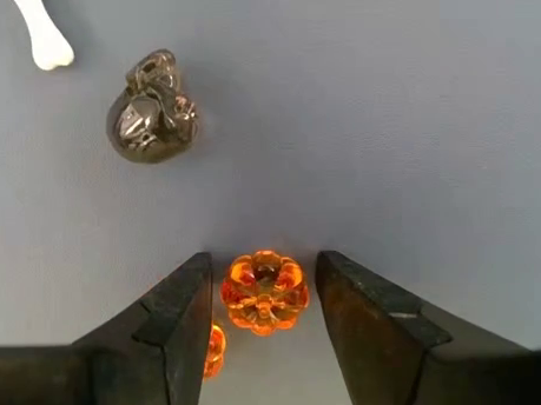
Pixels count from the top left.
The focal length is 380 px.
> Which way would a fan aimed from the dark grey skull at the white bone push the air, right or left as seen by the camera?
Left
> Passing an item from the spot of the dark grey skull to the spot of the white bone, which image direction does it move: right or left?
Left
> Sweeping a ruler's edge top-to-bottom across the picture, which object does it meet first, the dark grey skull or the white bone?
The white bone
